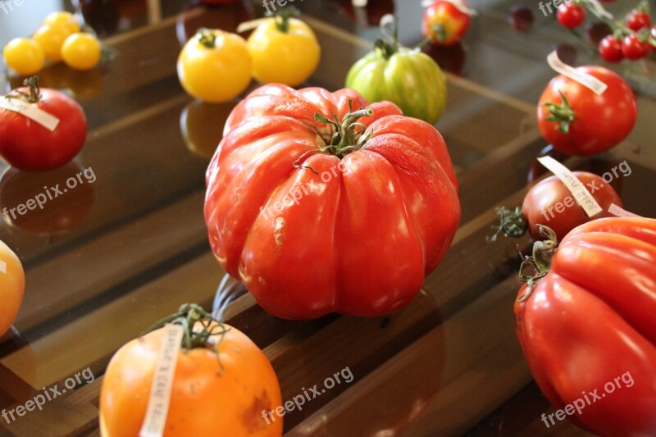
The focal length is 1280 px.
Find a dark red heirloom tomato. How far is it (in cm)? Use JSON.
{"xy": [328, 202], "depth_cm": 64.7}
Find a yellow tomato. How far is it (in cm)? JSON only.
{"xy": [215, 66], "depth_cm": 84.8}
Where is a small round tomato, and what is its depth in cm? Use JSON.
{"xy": [586, 113], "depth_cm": 78.7}
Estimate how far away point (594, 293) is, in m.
0.615
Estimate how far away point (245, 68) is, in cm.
86.4
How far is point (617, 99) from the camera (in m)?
0.788
